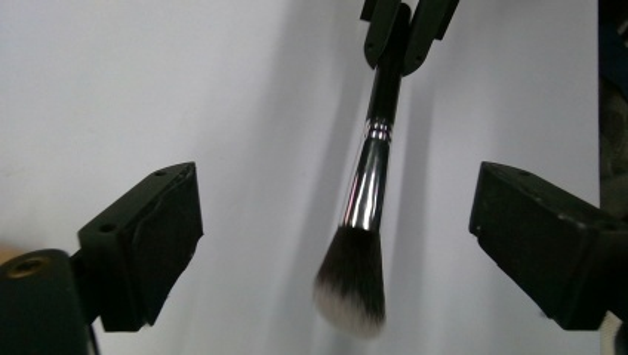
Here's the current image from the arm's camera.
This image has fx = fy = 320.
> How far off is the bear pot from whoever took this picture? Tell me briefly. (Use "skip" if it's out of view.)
skip
> Tell me if point (566, 119) is farther away than point (65, 22).
no
> depth of the brush
Tell me briefly. (Use "skip" if it's out of view.)
Maybe 4.6 inches.
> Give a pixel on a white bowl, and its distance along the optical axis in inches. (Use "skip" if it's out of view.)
skip
